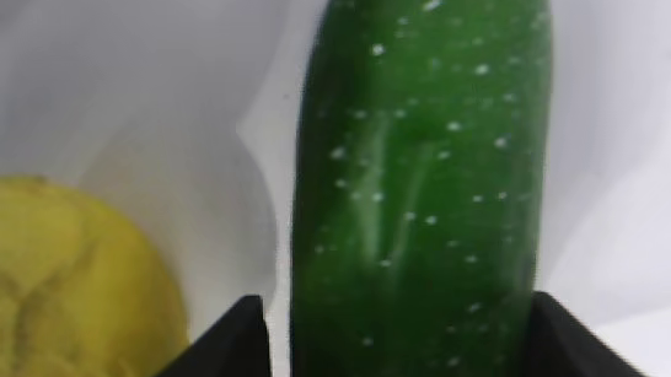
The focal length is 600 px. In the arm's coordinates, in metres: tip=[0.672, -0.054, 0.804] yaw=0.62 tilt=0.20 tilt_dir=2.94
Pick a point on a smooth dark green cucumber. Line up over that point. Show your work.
Smooth dark green cucumber: at (418, 244)
Where the gripper would land: (390, 335)
Gap right in the picture ≈ 0.007 m
Gap up in the picture ≈ 0.027 m
Picture right, in the arm's axes = (cos(yaw), sin(yaw)) = (cos(0.62), sin(0.62)) = (0.814, 0.581)
Picture up, in the arm's axes = (-sin(yaw), cos(yaw)) = (-0.581, 0.814)
Move = gap right × picture right + gap up × picture up = 0.007 × (0.814, 0.581) + 0.027 × (-0.581, 0.814) = (-0.010, 0.026) m
Goal = tip + move = (0.672, -0.054) + (-0.010, 0.026) = (0.662, -0.028) m
Length of the move = √((-0.010)² + 0.026²) = 0.028 m
Lined up before the move (within 0.02 m)? 0.028 ≥ 0.02, so no
